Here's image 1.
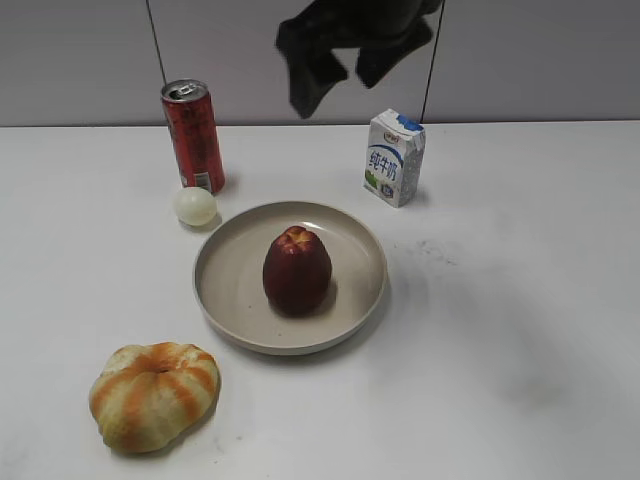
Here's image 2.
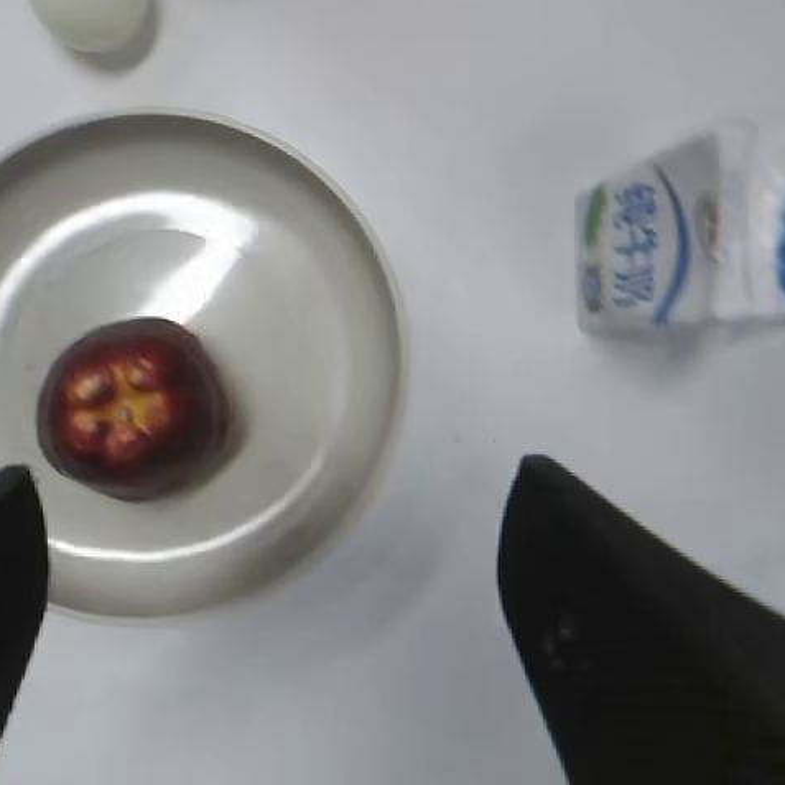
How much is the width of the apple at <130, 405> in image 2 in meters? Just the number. 0.067
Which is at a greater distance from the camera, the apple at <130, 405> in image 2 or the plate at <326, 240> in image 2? plate
